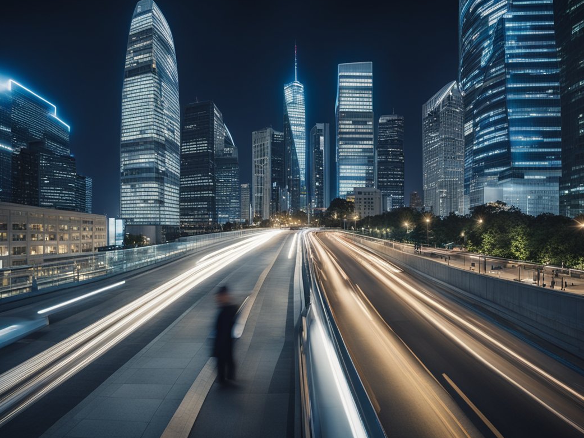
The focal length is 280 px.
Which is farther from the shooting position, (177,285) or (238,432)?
(177,285)

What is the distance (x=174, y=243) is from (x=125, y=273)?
29.7 ft

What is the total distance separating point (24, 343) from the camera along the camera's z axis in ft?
23.9

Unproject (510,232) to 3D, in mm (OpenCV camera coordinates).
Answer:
(23815, 1560, 30939)

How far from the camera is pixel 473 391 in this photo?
263 inches

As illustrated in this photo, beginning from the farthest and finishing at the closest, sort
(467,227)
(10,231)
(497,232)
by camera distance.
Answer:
(10,231) > (467,227) > (497,232)

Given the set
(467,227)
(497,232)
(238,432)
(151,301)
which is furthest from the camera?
(467,227)

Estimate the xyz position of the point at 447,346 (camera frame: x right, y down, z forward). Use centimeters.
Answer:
(512, 423, 921)

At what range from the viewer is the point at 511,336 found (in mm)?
9998

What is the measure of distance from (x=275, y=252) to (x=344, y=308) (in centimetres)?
1989

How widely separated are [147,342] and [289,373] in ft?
14.4

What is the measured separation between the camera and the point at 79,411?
4776 millimetres

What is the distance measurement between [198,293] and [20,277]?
284 inches

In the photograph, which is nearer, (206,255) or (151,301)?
(151,301)

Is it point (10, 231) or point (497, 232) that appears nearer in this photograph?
point (497, 232)

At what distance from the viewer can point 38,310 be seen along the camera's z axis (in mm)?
8913

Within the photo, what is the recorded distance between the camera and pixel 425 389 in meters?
6.73

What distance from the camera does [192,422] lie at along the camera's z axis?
4.66m

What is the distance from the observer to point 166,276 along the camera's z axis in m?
17.0

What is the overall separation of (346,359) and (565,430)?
4.30m

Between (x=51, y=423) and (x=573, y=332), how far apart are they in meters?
13.9

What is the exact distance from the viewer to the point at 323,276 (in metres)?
20.3

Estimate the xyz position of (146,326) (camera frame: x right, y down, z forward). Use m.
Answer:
(-4.90, 3.65, 9.06)
